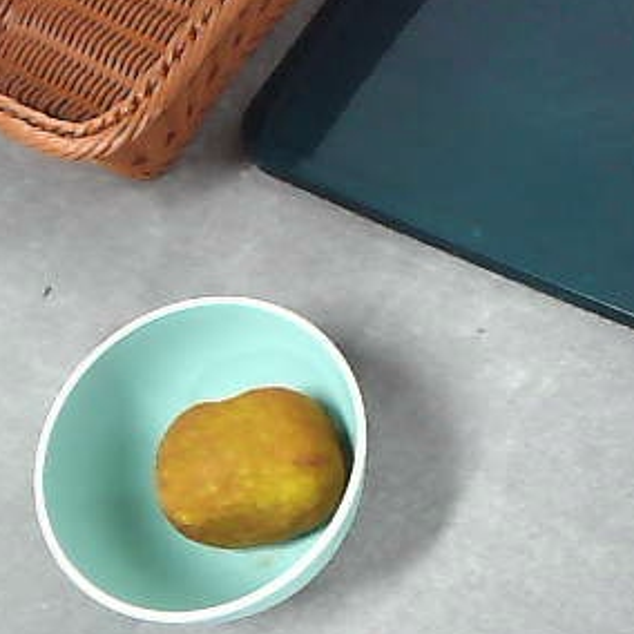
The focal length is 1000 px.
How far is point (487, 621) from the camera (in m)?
0.350
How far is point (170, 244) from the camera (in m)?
0.453
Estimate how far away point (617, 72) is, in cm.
41.4
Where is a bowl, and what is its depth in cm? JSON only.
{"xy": [103, 463], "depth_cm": 38.2}
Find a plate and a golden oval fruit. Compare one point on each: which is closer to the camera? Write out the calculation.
Plate: pixel (594, 128), depth ≈ 40.7 cm
Golden oval fruit: pixel (253, 467), depth ≈ 34.6 cm
Compare the depths: 34.6 < 40.7
Answer: golden oval fruit
